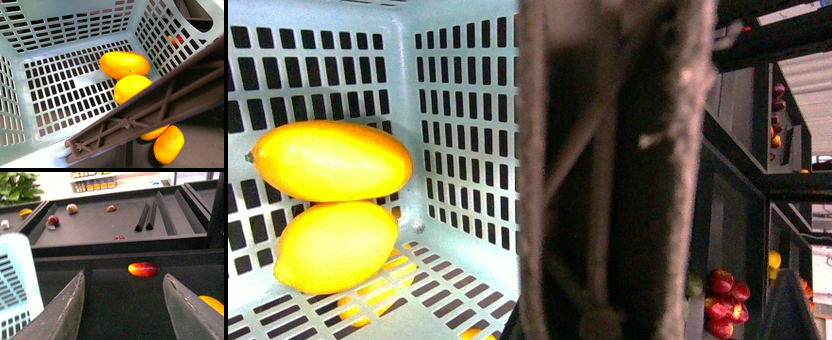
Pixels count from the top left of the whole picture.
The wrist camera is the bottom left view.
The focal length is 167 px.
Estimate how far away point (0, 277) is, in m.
0.34
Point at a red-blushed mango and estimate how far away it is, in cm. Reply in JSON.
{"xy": [142, 269], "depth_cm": 68.5}
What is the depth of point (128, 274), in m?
0.73
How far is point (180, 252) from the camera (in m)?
0.70
